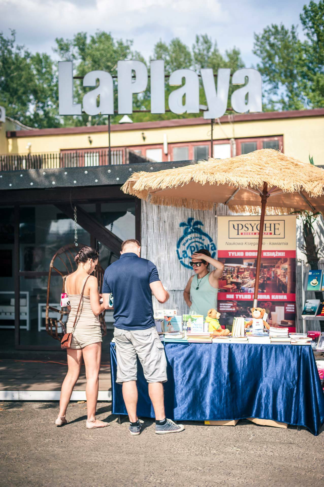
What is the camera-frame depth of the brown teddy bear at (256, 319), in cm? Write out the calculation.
Opposite edges: (258, 307), (258, 332)
Physical span parallel to the image plane ≈ 26.5 cm
Span in the image = 332 - 307 = 25 px
Focal length ≈ 460 px
Depth = focal length · physical span / span in the image = 460 · 26.5 / 25 = 487.6 cm
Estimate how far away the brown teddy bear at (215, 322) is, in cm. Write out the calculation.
Opposite edges: (211, 308), (220, 336)
Physical span parallel to the image plane ≈ 30.5 cm
Span in the image = √((220 - 211)² + (336 - 308)²) = 29 px
Depth = focal length · physical span / span in the image = 460 · 30.5 / 29 = 483.8 cm
